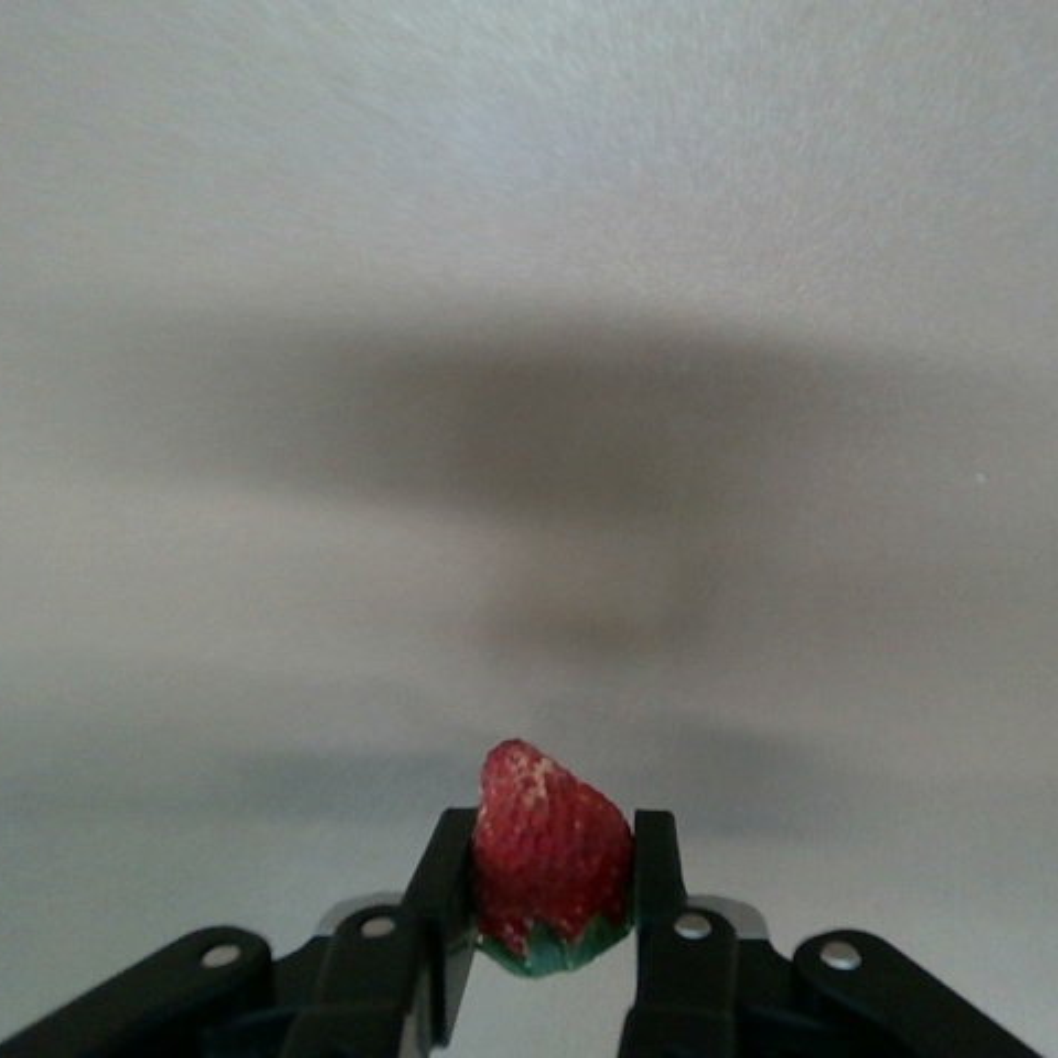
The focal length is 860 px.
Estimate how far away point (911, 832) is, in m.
0.195
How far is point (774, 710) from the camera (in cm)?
18.0
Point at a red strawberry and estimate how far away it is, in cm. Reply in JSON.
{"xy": [549, 838], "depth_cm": 13.0}
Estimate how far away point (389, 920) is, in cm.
11.9
